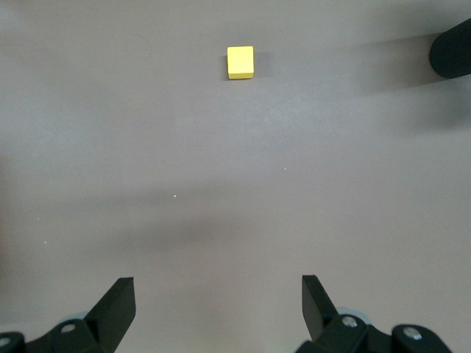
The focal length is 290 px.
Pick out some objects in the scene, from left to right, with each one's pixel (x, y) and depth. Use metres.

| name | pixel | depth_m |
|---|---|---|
| yellow cube | [240, 59] | 0.541 |
| black cylinder | [450, 56] | 0.525 |

